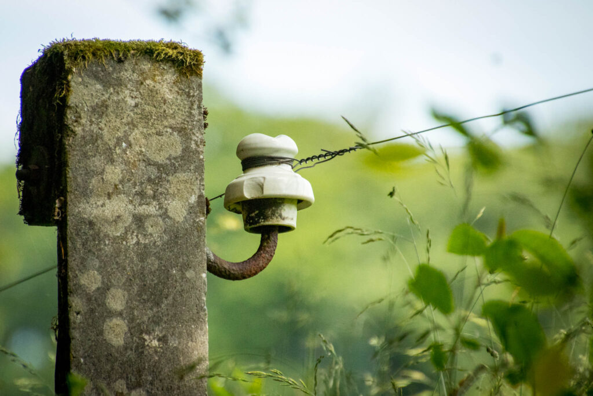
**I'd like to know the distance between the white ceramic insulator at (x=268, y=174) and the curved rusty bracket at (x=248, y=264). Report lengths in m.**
0.074 metres

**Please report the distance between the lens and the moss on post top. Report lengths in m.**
0.566 metres

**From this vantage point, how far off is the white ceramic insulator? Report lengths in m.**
0.614 metres

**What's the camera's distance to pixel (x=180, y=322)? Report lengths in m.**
0.551 metres

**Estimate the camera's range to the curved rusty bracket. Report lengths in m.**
0.619 metres

